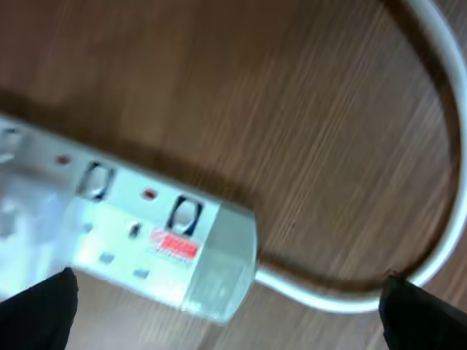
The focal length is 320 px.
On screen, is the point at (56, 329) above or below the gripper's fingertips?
below
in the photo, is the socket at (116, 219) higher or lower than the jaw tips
higher
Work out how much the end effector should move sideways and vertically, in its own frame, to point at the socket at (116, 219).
left 6.5 centimetres and down 2.7 centimetres
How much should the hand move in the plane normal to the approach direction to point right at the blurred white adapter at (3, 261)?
left 11.1 centimetres and down 3.1 centimetres
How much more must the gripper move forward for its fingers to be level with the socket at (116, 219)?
8.1 centimetres
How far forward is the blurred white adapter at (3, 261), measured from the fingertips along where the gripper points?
4.9 centimetres
